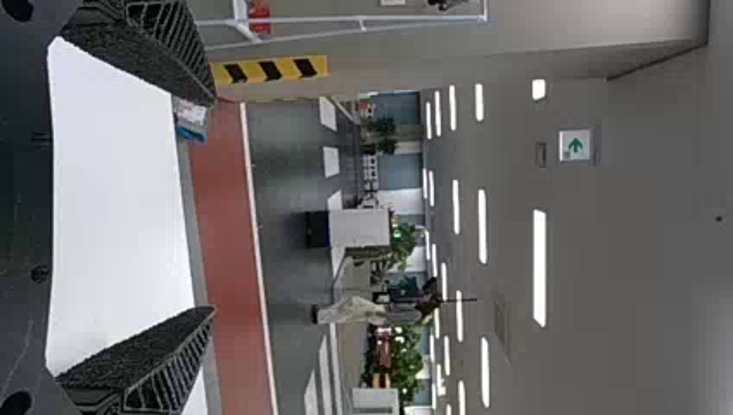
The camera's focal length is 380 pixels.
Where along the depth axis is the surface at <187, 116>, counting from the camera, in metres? 1.895 m
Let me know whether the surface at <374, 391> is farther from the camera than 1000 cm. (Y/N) N
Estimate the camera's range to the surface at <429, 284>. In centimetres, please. 693.1 cm
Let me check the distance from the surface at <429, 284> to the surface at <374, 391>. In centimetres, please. 244.5 cm
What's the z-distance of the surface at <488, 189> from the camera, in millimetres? 6110 mm
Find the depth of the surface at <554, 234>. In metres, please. 3.732 m
